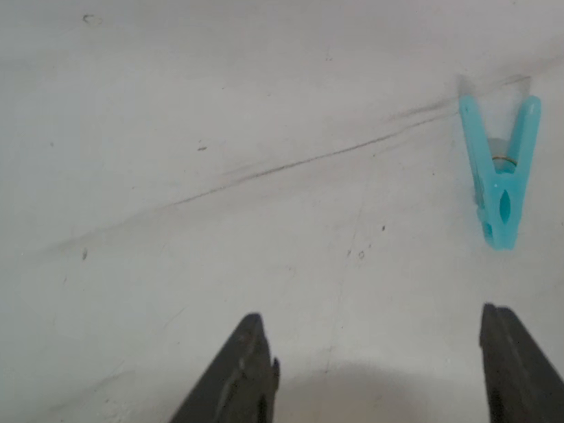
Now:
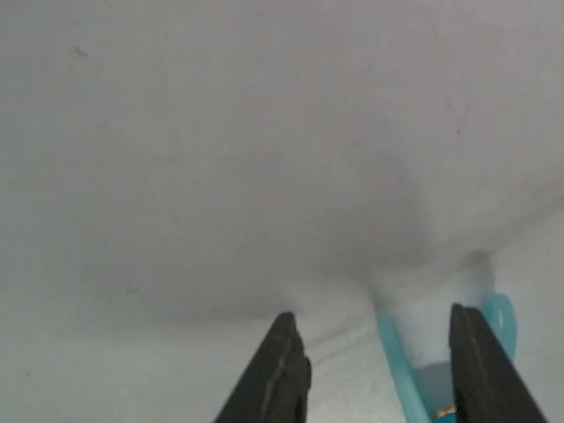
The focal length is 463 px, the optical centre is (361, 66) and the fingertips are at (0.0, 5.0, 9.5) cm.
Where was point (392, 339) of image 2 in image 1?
[470, 114]
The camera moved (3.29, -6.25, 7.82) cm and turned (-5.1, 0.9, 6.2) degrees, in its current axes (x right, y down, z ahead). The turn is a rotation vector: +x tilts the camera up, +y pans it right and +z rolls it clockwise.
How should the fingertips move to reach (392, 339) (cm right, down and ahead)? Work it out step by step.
Same point in image 1: (470, 114)
Lens distortion: small
Corrected for the turn = (470, 114) rotated by (5.1, -0.9, -6.2) degrees = (464, 61)
Disparity in y = 61 - 339 = -278 px
Pixels from centre = 61 - 66 = -5 px
Depth = (focal length × move down - pixels from centre × move ahead) / disparity = (463 × (-6.25) - (-5) × 7.82) / (-278) = (-2893.75 - (-39.1)) / (-278) = -2854.65 / (-278) = 10.3 cm
Right of the camera ≈ 0.7 cm
Down from the camera ≈ 5.7 cm
Offset = (right, down, depth) - fingertips = (0.7, 5.7, 10.3) - (0.0, 5.0, 9.5) = (0.7, 0.7, 0.8) cm
Between the fingers? yes
